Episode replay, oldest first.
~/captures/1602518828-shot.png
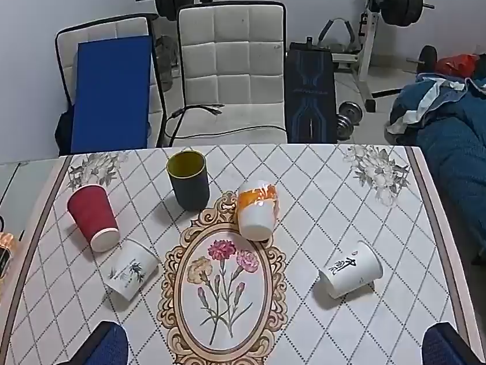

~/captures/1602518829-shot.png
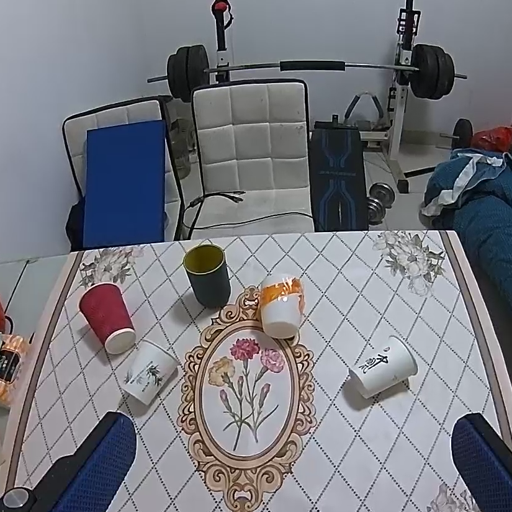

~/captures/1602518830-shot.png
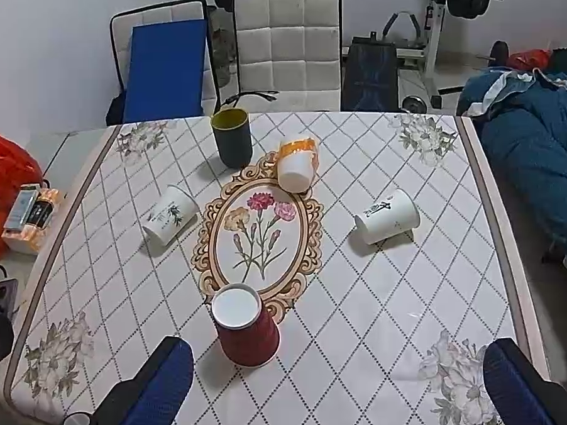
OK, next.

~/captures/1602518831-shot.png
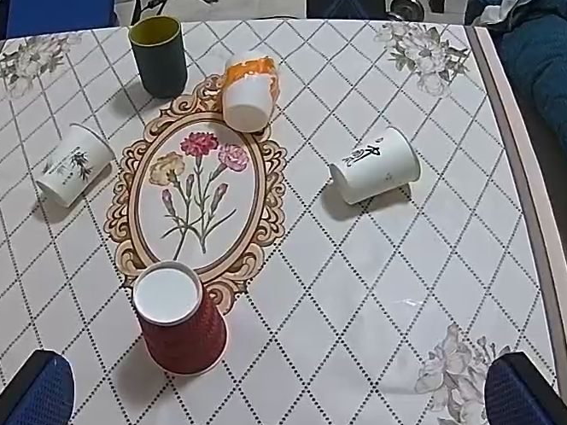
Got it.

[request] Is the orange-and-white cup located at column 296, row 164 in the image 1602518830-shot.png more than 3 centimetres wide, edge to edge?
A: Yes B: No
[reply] A
